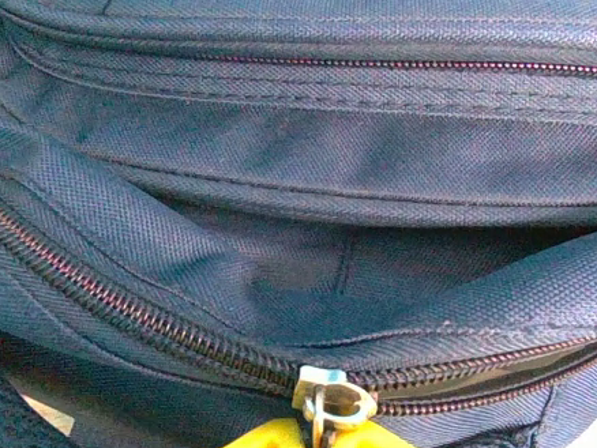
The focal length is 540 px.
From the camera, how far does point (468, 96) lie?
118 mm

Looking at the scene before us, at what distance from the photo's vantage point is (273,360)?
0.096 metres

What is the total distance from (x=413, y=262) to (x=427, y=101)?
0.121 ft

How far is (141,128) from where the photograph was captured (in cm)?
13.0

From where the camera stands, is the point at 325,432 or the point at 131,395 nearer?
the point at 325,432

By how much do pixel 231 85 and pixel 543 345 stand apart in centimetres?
8.6

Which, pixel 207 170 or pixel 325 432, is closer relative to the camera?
pixel 325 432

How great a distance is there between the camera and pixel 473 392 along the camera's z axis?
9.7 centimetres

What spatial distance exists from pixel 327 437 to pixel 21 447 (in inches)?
2.68

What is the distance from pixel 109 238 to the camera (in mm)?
109

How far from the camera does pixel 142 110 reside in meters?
0.131

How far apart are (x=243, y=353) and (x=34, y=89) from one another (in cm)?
8.9

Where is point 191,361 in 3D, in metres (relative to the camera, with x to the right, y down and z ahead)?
(-0.021, 0.026, 0.102)

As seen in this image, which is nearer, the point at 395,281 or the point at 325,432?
the point at 325,432

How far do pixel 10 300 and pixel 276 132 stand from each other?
0.222 feet

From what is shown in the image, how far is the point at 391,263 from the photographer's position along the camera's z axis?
0.127 m

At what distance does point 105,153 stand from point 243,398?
0.067m

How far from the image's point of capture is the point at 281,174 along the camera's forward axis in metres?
0.123

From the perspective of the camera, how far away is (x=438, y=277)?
0.125 m

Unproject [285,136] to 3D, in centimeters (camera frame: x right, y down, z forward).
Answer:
(-0.3, -2.0, 12.5)

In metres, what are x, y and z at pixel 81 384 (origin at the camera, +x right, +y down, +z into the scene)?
(-0.048, 0.036, 0.117)
